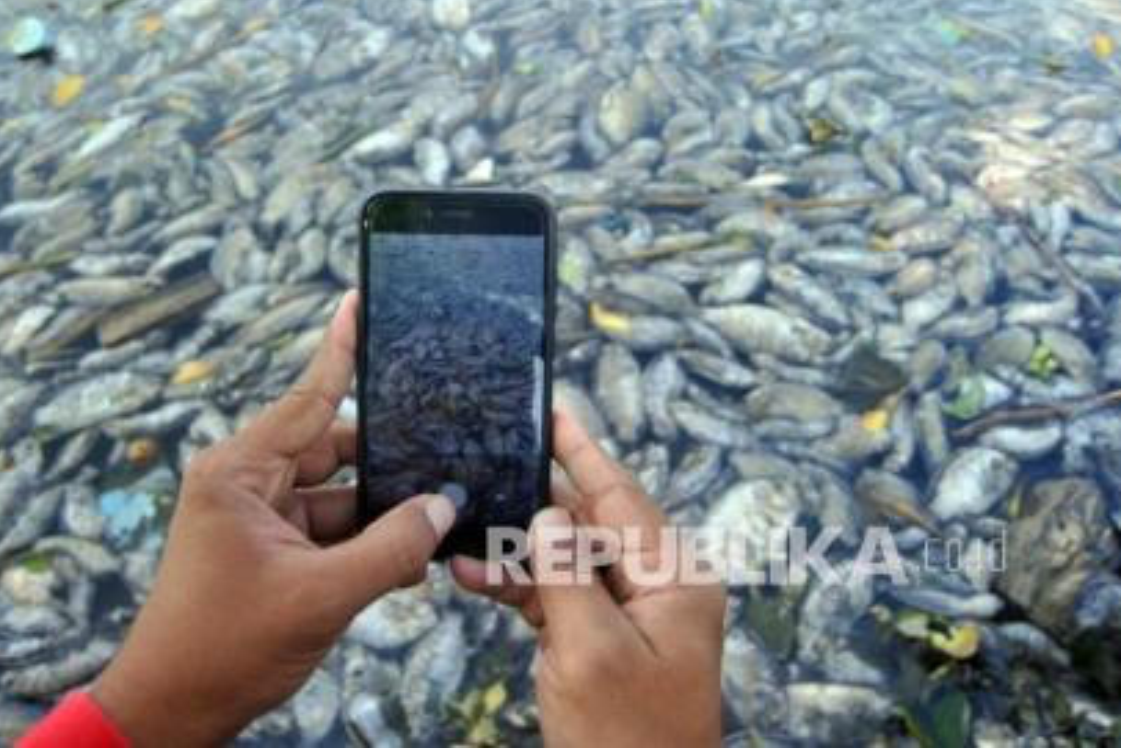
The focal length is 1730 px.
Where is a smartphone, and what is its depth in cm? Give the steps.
Pixel: (456, 357)
Opposite edges: (454, 191), (462, 553)
Span in pixels = √((462 - 454)² + (553 - 191)²) = 362 px
True span ≈ 13.6 cm
Depth = focal length × true span / span in pixels = 1730 × 13.6 / 362 = 65.0 cm
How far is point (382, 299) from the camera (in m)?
0.65
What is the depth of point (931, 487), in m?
0.77
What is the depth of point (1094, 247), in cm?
88.6
